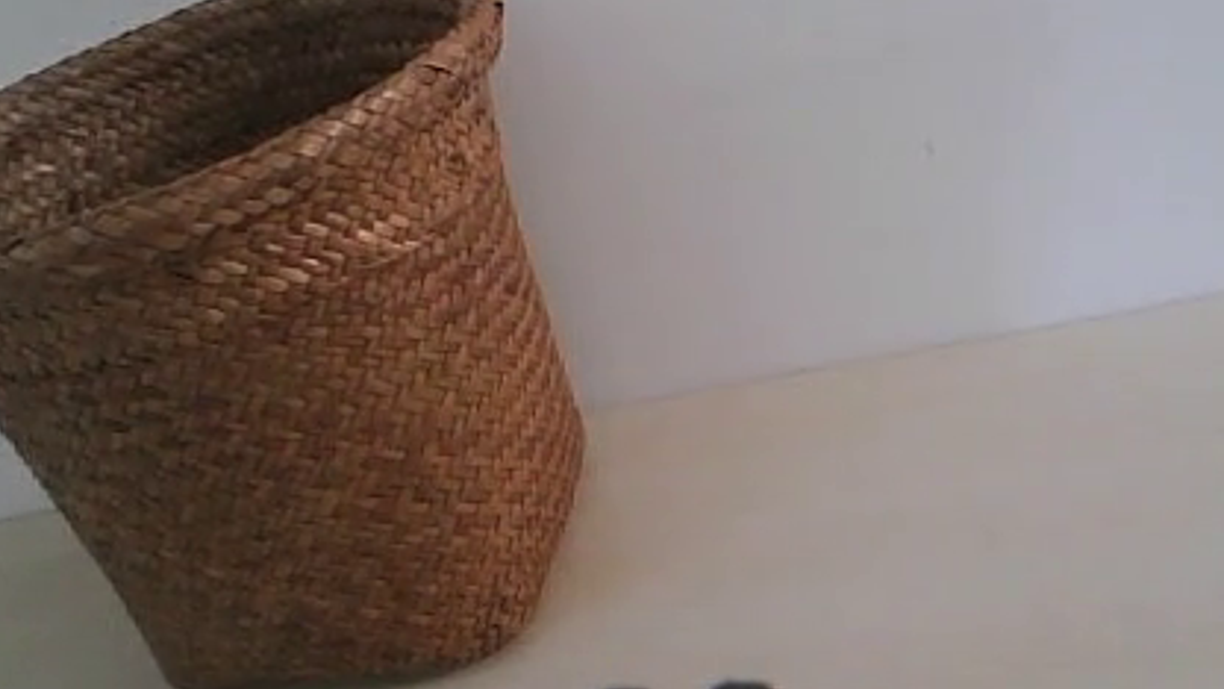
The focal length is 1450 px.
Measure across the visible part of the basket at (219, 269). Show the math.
Real size ≈ 31.4 cm
Edge pixels: (135, 31), (259, 682)
Apparent size = √((259 - 135)² + (682 - 31)²) = 663 px
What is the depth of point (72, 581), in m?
0.78
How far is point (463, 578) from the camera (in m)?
0.59
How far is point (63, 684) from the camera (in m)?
0.69
